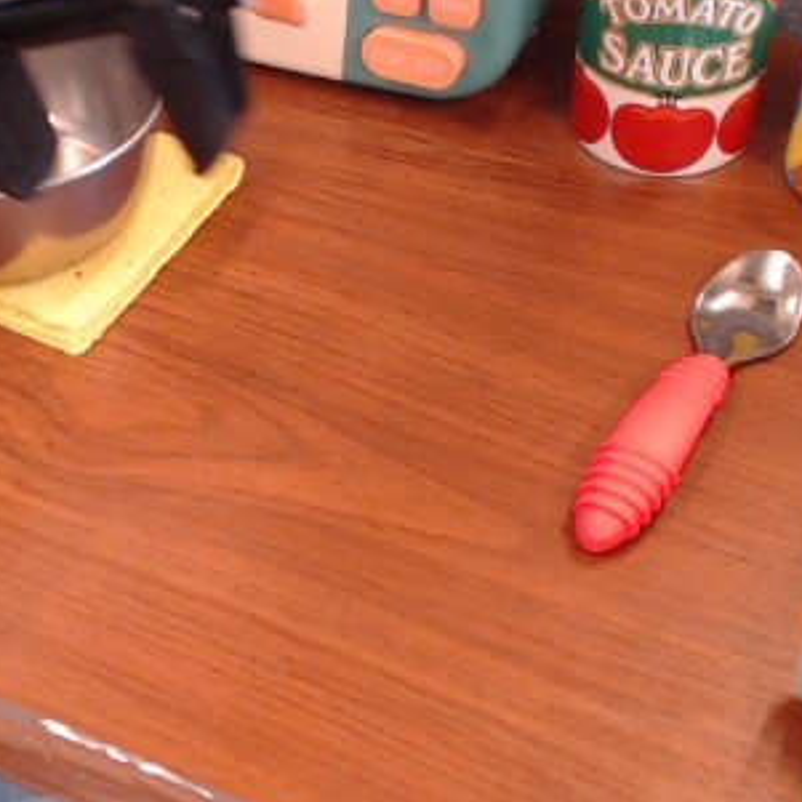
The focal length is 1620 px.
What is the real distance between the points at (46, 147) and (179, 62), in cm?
6.9
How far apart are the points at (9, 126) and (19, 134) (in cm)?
0.5
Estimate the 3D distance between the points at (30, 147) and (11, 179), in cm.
1.1
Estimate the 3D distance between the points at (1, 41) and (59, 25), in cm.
1.7
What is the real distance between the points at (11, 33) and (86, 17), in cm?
2.1
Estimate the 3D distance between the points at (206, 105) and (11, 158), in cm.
6.2
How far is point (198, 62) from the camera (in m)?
0.364
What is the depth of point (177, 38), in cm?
36.0
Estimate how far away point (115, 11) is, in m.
0.371
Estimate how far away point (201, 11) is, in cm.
36.3
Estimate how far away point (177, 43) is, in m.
0.361
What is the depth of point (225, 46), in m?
0.388
